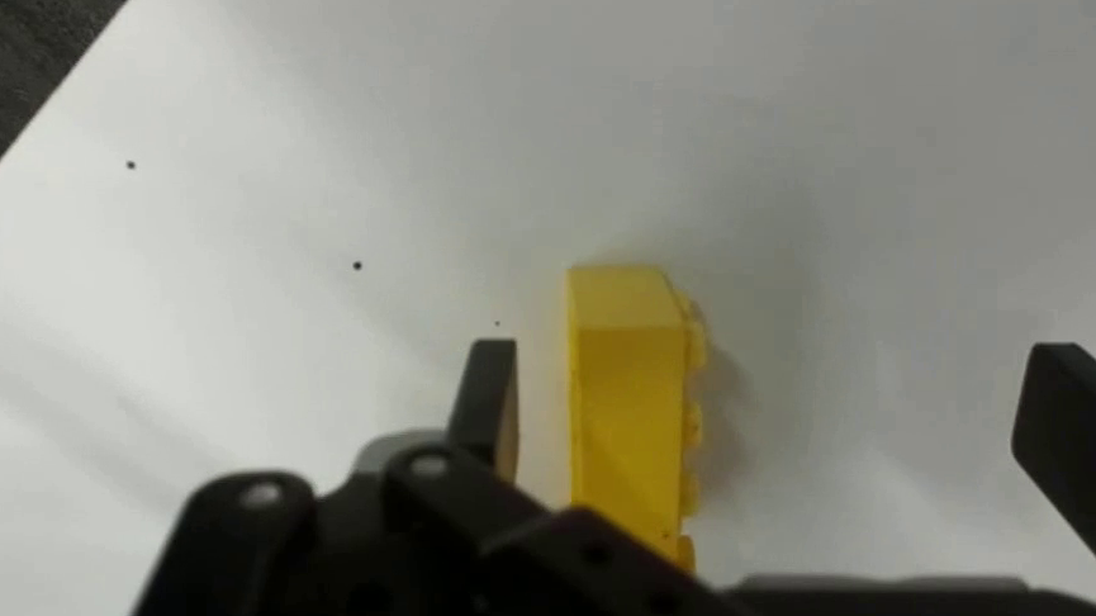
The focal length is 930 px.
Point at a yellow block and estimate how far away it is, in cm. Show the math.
Pixel: (627, 410)
Edges: (569, 418), (701, 418)
Span in the image = 701 - 569 = 132 px
True span ~ 2.5 cm
Distance = focal length * true span / span in the image = 930 * 2.5 / 132 = 17.6 cm
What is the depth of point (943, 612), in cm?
9.2
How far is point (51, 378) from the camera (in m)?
0.189
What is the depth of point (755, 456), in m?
0.210
